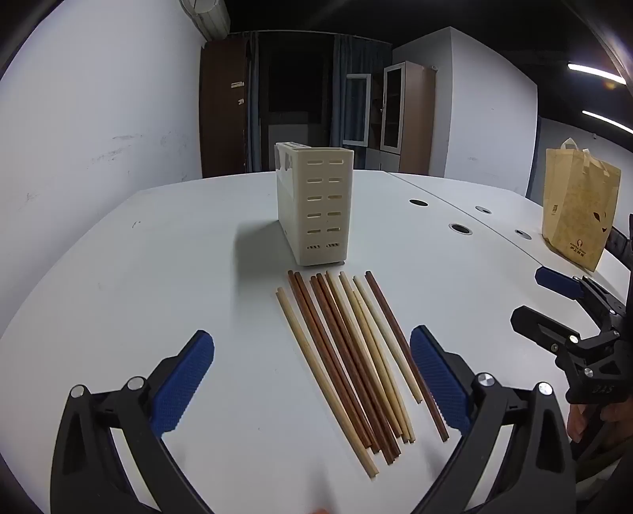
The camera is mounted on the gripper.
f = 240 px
Report the depth value at the point at 461,205.
A) 70.4 cm
B) 109.1 cm
-> A
Report the depth value at the point at 410,451.
A) 12.9 cm
B) 20.2 cm
-> A
Report the depth value at the point at 426,198.
A) 72.3 cm
B) 12.5 cm
C) 40.3 cm
D) 22.5 cm
-> A
Report the depth value at the point at 202,143.
A) 136.6 cm
B) 272.3 cm
C) 192.9 cm
D) 384.5 cm
-> C
Report the depth value at the point at 325,139.
A) 136.5 cm
B) 206.7 cm
C) 312.9 cm
D) 473.8 cm
-> C
Report the depth value at the point at 194,298.
A) 58.0 cm
B) 27.1 cm
C) 124.2 cm
-> B
Depth of the point at 317,391 from the viewer?
A) 18.0 cm
B) 36.5 cm
-> A
Estimate the true distance between the point at 325,139 and the point at 317,391.
A) 207.9 cm
B) 350.3 cm
-> B
